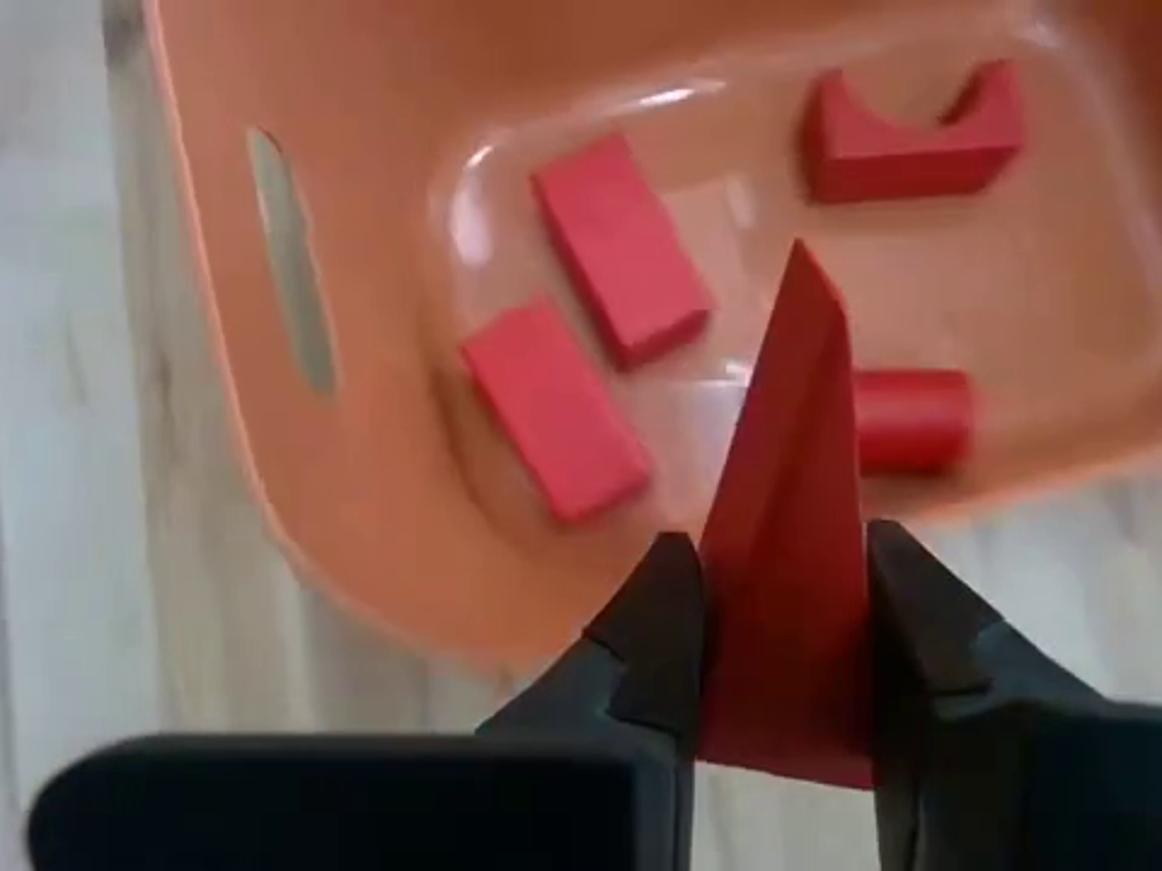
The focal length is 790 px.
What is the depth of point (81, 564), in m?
0.238
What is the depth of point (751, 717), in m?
0.085
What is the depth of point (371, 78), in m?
0.204
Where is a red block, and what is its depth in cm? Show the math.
Pixel: (630, 267)
Opposite edges: (573, 275), (670, 226)
Span in the image = sqrt((670 - 573)**2 + (275 - 226)**2) = 109 px
Real span ~ 3.2 cm
Depth = focal length * real span / span in the image = 790 * 3.2 / 109 = 23.2 cm
